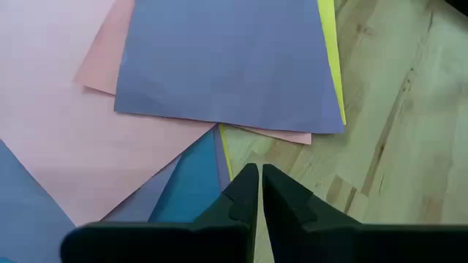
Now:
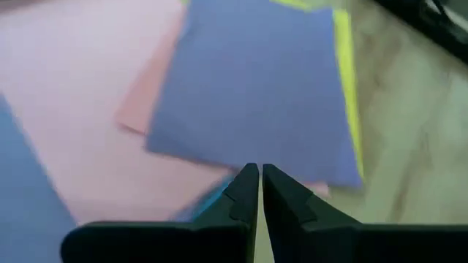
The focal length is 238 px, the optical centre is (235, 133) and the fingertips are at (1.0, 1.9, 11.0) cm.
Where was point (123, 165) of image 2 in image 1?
[91, 129]
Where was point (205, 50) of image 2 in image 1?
out of view
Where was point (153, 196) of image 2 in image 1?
[129, 158]
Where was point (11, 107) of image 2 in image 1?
out of view
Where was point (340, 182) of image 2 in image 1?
[323, 132]
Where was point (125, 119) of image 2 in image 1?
[88, 81]
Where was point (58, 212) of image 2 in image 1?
[24, 181]
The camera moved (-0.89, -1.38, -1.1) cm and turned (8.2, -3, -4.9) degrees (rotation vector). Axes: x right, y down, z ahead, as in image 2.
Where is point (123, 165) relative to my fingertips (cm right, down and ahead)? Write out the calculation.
Same point in image 1: (91, 129)
Lens distortion: small
With the camera's turn undone = (91, 129) rotated by (-8.2, 3, 4.9) degrees = (106, 151)
Parallax in x = 106 - 123 = -17 px
Pixels from centre = 106 - 235 = -129 px
Depth = (focal length * move right - pixels from centre * move ahead) / parallax = (238 * (-0.89) - (-129) * (-1.1)) / (-17) = (-211.82 - 141.9) / (-17) = -353.72 / (-17) = 20.8 cm
Right of the camera = (x - centre x) * depth / focal length = (123 - 235) * 20.8 / 238 = -9.8 cm
Down from the camera = (y - centre y) * depth / focal length = (165 - 133) * 20.8 / 238 = 2.8 cm
Offset = (right, down, depth) - fingertips = (-9.8, 2.8, 20.8) - (1.0, 1.9, 11.0) = (-10.8, 0.9, 9.8) cm
Would the fingertips close on that exact spot? no
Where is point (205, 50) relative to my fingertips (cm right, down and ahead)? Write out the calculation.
Same point in image 1: out of view, so can't triangulate
Estimated depth: about 31.1 cm
Right of the camera = (x - centre x) * depth / focal length = (205 - 235) * 31.1 / 238 = -3.9 cm
Down from the camera = (y - centre y) * depth / focal length = (50 - 133) * 31.1 / 238 = -10.8 cm
Offset = (right, down, depth) - fingertips = (-3.9, -10.8, 31.1) - (1.0, 1.9, 11.0) = (-4.9, -12.7, 20.1) cm
Would the fingertips close on that exact spot? no
